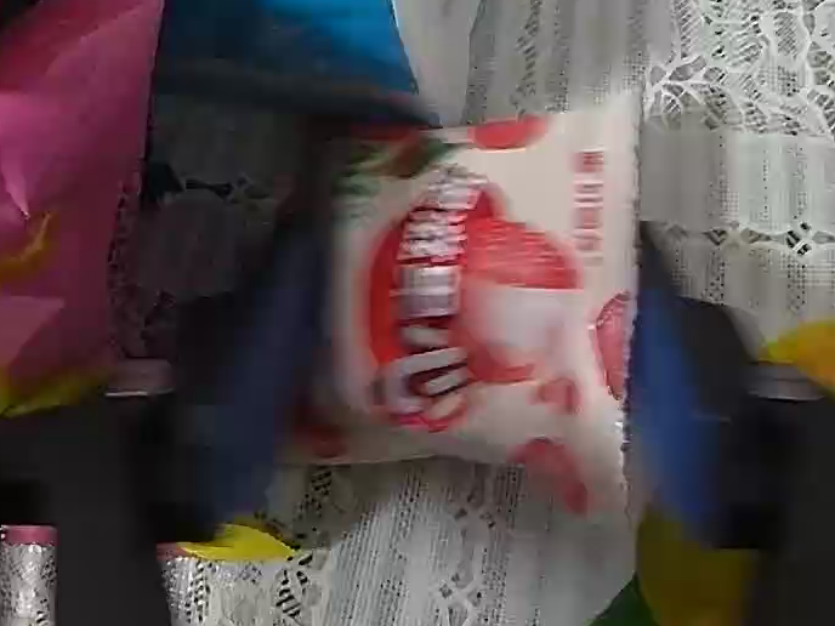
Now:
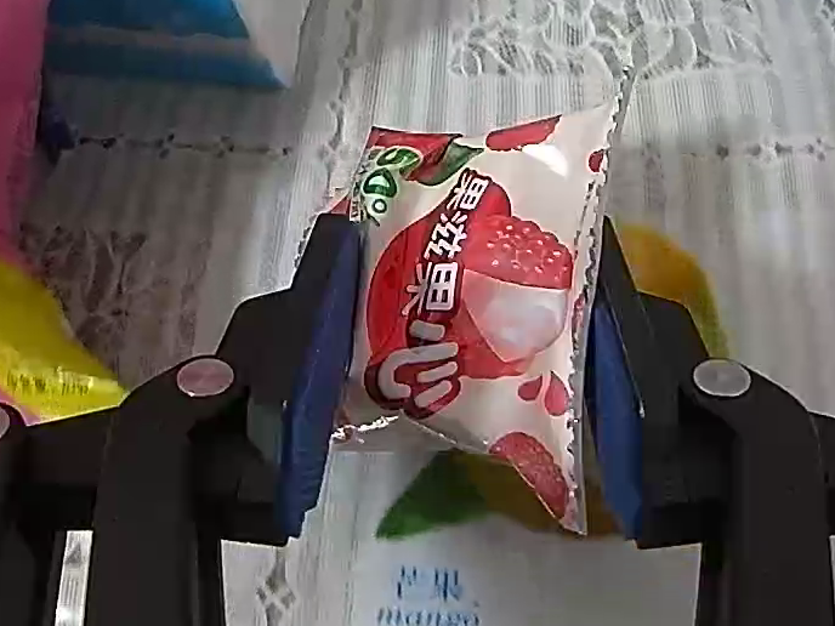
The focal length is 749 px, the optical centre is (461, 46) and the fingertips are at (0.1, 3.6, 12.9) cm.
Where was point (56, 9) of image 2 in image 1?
[163, 54]
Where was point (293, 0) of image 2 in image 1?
[462, 25]
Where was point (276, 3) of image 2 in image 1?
[447, 34]
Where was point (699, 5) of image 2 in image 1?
out of view
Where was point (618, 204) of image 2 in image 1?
out of view
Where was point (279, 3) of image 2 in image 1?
[450, 33]
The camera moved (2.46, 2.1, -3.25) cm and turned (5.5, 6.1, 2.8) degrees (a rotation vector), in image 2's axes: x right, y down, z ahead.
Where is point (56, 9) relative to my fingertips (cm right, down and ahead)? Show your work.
Same point in image 1: (163, 54)
Lens distortion: significant, but it mostly cancels in the depth
Corrected for the turn = (163, 54) rotated by (-5.5, -6.1, -2.8) degrees = (66, 146)
Disparity in y = 146 - 9 = 137 px
Pixels from centre = 146 - 46 = 100 px
Depth = (focal length * move down - pixels from centre * move ahead) / disparity = (749 * 2.1 - 100 * (-3.25)) / 137 = (1572.9 - (-325)) / 137 = 1897.9 / 137 = 13.9 cm
Right of the camera ~ -8.4 cm
Down from the camera ~ -0.8 cm
Offset = (right, down, depth) - fingertips = (-8.4, -0.8, 13.9) - (0.1, 3.6, 12.9) = (-8.5, -4.4, 1.0) cm
Between the fingers? no
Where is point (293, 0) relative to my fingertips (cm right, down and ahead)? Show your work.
Same point in image 1: (462, 25)
Lens distortion: small
Corrected for the turn = (462, 25) rotated by (-5.5, -6.1, -2.8) degrees = (383, 99)
Disparity in y = 99 - 0 = 99 px
Pixels from centre = 99 - 46 = 53 px
Depth = (focal length * move down - pixels from centre * move ahead) / disparity = (749 * 2.1 - 53 * (-3.25)) / 99 = (1572.9 - (-172.25)) / 99 = 1745.15 / 99 = 17.6 cm
Right of the camera = (x - centre x) * depth / focal length = (293 - 461) * 17.6 / 749 = -3.9 cm
Down from the camera = (y - centre y) * depth / focal length = (0 - 46) * 17.6 / 749 = -1.1 cm
Offset = (right, down, depth) - fingertips = (-3.9, -1.1, 17.6) - (0.1, 3.6, 12.9) = (-4.0, -4.7, 4.7) cm
Between the fingers? no
